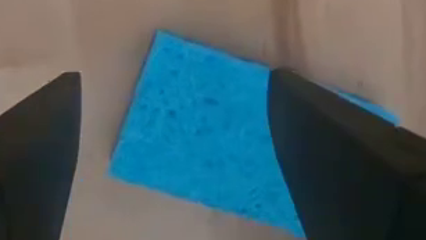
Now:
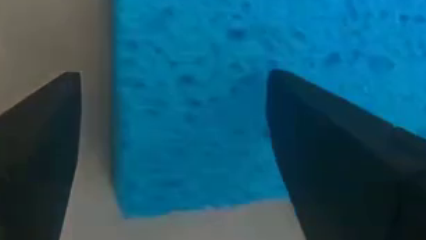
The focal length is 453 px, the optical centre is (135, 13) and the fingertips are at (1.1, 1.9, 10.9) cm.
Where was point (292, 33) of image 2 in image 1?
[246, 111]
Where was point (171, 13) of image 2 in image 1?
[175, 74]
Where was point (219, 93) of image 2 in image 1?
[189, 130]
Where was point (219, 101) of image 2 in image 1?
[187, 134]
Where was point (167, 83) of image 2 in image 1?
[160, 112]
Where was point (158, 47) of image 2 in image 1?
[162, 90]
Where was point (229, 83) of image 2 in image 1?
[196, 127]
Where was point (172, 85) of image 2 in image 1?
[162, 114]
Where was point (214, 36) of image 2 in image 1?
[196, 97]
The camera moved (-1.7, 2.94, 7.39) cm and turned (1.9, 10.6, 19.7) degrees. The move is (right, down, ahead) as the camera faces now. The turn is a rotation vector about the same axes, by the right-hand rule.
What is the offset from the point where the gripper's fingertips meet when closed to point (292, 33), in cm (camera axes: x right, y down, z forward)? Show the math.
Same point in image 1: (246, 111)
Lens distortion: small
With the camera's turn undone = (246, 111) rotated by (-1.9, -10.6, -19.7) degrees = (190, 95)
Shift in x = 190 - 292 = -102 px
Pixels from centre = 190 - 135 = 55 px
Depth = (focal length * move right - pixels from centre * move ahead) / shift = (453 * (-1.7) - 55 * 7.39) / (-102) = (-770.1 - 406.45) / (-102) = -1176.55 / (-102) = 11.5 cm
Right of the camera = (x - centre x) * depth / focal length = (292 - 135) * 11.5 / 453 = 4.0 cm
Down from the camera = (y - centre y) * depth / focal length = (33 - 13) * 11.5 / 453 = 0.5 cm
Offset = (right, down, depth) - fingertips = (4.0, 0.5, 11.5) - (1.1, 1.9, 10.9) = (2.9, -1.4, 0.6) cm
Between the fingers? maybe
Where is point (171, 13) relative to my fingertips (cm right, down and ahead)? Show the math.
Same point in image 1: (175, 74)
Lens distortion: small
With the camera's turn undone = (175, 74) rotated by (-1.9, -10.6, -19.7) degrees = (113, 86)
Shift in y = 86 - 13 = 73 px
Pixels from centre = 86 - 13 = 73 px
Depth = (focal length * move down - pixels from centre * move ahead) / shift = (453 * 2.94 - 73 * 7.39) / 73 = (1331.82 - 539.47) / 73 = 792.35 / 73 = 10.9 cm
Right of the camera = (x - centre x) * depth / focal length = (171 - 135) * 10.9 / 453 = 0.9 cm
Down from the camera = (y - centre y) * depth / focal length = (13 - 13) * 10.9 / 453 = 0.0 cm
Offset = (right, down, depth) - fingertips = (0.9, 0.0, 10.9) - (1.1, 1.9, 10.9) = (-0.2, -1.9, 0.0) cm
Between the fingers? maybe
